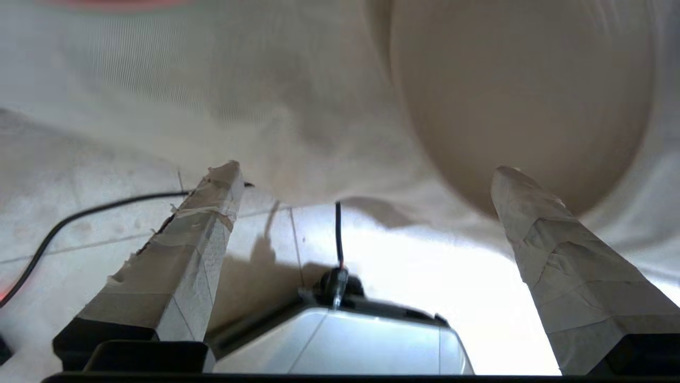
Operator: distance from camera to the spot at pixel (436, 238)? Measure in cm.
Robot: 76.7 cm.
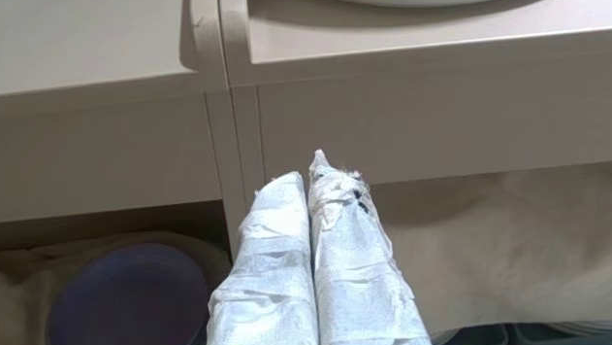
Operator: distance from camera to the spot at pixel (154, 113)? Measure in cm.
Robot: 36.7 cm.
